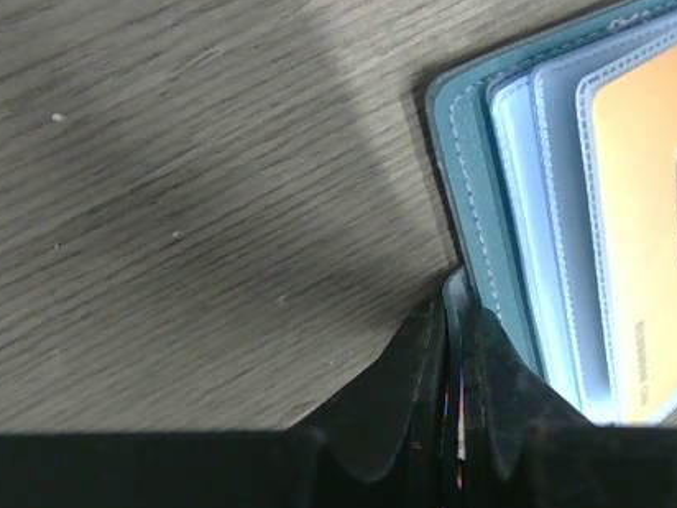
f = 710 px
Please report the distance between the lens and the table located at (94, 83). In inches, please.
Depth: 4.5 in.

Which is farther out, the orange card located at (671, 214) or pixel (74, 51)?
That would be the orange card located at (671, 214).

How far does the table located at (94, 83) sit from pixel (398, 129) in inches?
Around 2.0 in, point to point.

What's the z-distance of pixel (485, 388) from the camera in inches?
Estimated at 3.7 in.

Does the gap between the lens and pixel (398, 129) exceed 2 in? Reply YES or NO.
YES

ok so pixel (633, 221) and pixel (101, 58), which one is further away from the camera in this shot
Pixel (633, 221) is further away.

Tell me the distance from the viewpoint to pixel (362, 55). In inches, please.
Estimated at 4.8 in.

